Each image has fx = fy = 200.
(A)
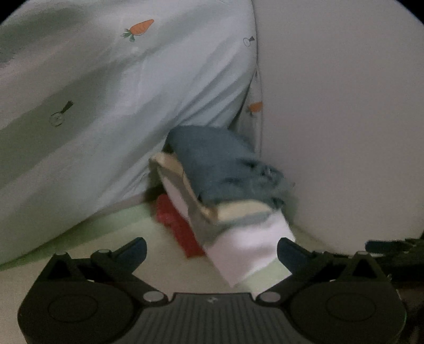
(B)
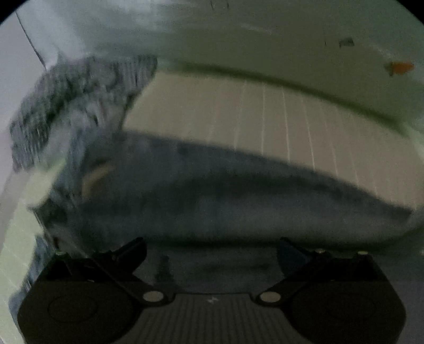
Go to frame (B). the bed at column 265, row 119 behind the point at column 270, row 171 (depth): 8 cm
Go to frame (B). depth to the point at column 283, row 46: 26 cm
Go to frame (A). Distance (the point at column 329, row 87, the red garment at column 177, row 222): 48 cm
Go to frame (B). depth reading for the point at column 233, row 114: 30 cm
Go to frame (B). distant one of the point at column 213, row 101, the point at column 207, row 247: the point at column 213, row 101
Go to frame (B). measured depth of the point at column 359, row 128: 30 cm
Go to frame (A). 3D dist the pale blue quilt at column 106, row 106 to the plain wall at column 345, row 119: 49 cm
